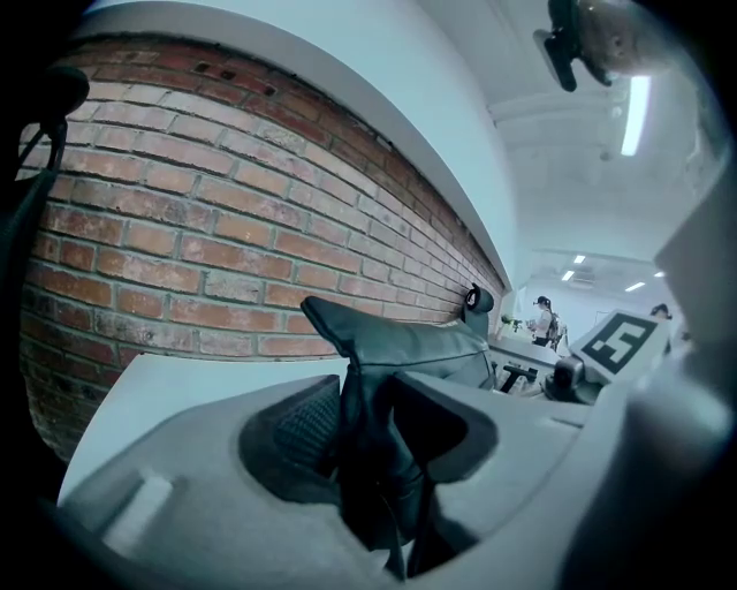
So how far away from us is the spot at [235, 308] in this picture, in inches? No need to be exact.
12 inches

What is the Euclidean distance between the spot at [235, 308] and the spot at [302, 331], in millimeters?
161 millimeters

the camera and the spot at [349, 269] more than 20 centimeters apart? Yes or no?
Yes

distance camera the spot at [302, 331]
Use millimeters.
403 millimeters

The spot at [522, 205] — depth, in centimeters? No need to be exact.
112 centimeters

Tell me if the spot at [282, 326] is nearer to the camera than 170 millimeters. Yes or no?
No

